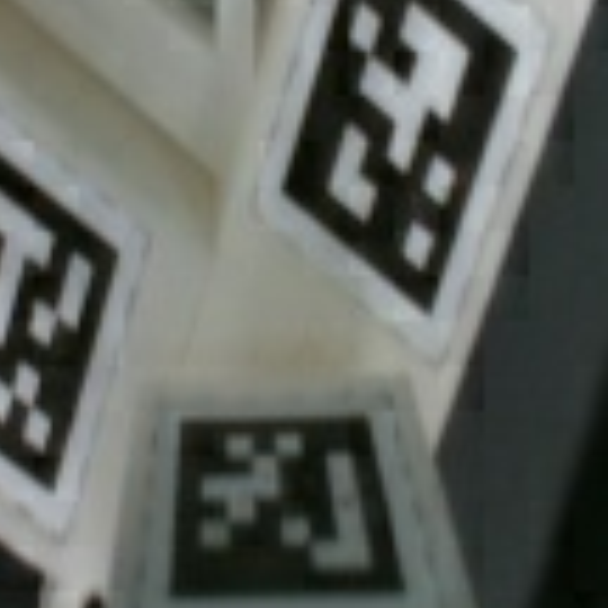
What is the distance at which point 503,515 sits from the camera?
0.226 metres

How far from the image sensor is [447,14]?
0.316ft

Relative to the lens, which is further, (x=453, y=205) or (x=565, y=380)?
(x=565, y=380)

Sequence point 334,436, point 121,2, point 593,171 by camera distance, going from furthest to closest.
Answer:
point 593,171
point 121,2
point 334,436

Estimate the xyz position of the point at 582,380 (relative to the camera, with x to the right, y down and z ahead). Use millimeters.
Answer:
(66, 10, 221)

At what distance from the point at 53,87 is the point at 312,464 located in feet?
0.138

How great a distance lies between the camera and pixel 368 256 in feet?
0.331

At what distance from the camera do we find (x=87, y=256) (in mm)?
100

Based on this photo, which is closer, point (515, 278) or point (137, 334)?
point (137, 334)

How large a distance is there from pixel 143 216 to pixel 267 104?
0.62 inches

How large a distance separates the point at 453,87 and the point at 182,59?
31 millimetres

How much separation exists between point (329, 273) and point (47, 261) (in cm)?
3.2

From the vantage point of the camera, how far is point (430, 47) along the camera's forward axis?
0.097 meters

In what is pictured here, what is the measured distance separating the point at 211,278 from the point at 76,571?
27 mm

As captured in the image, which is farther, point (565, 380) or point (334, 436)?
point (565, 380)

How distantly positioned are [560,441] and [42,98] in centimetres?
15.9

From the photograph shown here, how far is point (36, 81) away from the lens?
0.098 metres

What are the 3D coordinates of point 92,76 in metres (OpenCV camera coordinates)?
(-0.025, -0.015, 0.103)

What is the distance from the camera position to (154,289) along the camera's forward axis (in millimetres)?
101

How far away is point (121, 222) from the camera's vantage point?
0.099 m

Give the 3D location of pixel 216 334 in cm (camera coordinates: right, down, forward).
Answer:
(-1.0, 0.2, 10.3)

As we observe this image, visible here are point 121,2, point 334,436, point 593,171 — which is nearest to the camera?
point 334,436

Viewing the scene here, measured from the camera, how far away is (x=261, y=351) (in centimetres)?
10.3
